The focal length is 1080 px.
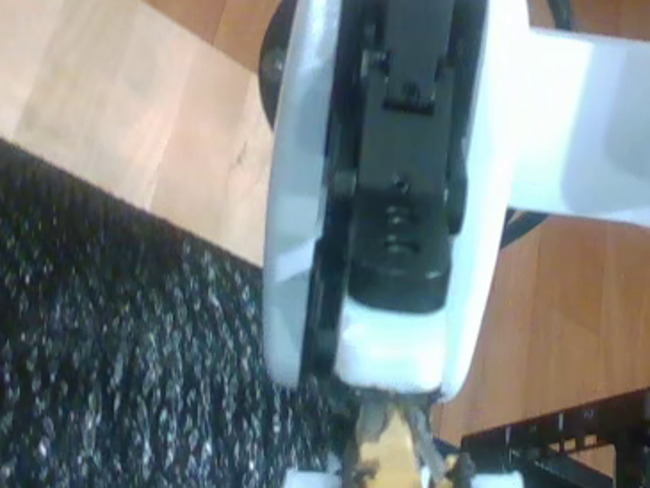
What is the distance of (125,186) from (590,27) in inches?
67.11

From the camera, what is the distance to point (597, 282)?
1.95 meters

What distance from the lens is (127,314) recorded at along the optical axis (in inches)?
21.39

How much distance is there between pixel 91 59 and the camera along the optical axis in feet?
2.20

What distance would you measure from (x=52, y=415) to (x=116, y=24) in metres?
0.28

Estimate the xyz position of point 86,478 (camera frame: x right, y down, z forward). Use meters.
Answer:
(-0.109, 0.108, 0.511)

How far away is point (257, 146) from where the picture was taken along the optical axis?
724 mm

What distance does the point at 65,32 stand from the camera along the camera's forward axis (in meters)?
0.67

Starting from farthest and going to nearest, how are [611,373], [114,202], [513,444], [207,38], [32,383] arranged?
[611,373], [207,38], [513,444], [114,202], [32,383]

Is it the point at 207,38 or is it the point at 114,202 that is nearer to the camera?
the point at 114,202

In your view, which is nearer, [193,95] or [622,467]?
[622,467]

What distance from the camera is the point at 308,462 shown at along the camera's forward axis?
590 mm

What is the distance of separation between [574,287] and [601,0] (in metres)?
0.68

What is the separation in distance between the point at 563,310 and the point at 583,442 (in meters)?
1.27

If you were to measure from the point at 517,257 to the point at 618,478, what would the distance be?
1.27m

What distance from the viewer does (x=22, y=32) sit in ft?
2.14

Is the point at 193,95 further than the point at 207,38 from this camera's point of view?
No

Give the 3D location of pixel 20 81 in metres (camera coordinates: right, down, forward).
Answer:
(-0.173, -0.093, 0.641)

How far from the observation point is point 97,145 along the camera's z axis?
0.65 metres

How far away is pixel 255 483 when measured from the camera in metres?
0.57

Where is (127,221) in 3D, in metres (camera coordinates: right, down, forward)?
(-0.099, -0.011, 0.557)

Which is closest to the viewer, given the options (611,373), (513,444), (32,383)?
(32,383)

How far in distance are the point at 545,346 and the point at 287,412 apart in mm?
1286
